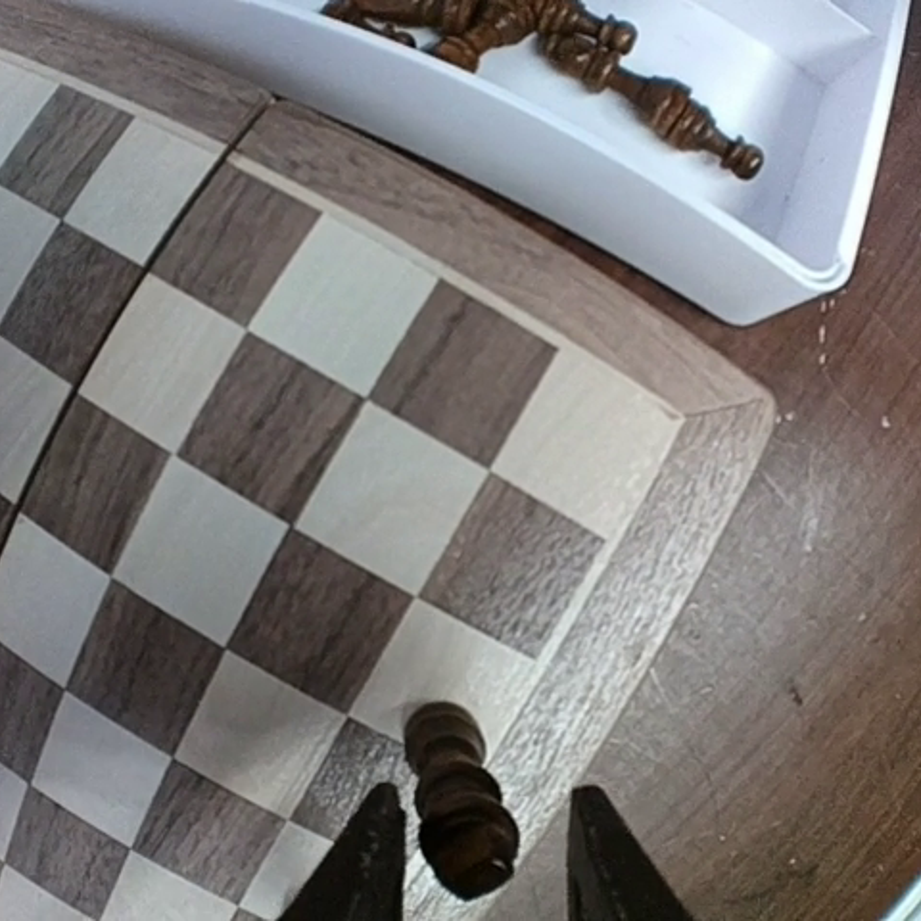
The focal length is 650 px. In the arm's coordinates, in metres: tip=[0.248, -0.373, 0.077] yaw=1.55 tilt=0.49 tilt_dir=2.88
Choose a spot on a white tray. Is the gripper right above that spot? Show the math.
White tray: at (795, 75)
Going straight down, the gripper lands at: (488, 814)
Error right in the image ~ 0.110 m
Error up in the image ~ 0.193 m
Image right, in the arm's axes = (cos(yaw), sin(yaw)) = (cos(1.55), sin(1.55)) = (0.021, 1.000)
Image up, in the arm's axes = (-sin(yaw), cos(yaw)) = (-1.000, 0.021)
Move = error right * image right + error up * image up = 0.110 * (0.021, 1.000) + 0.193 * (-1.000, 0.021) = (-0.191, 0.114) m
Target = tip + move = (0.248, -0.373) + (-0.191, 0.114) = (0.057, -0.259) m
Length of the move = sqrt((-0.191)**2 + 0.114**2) = 0.222 m
Lined up (within 0.02 m)? 0.222 >= 0.02, so no
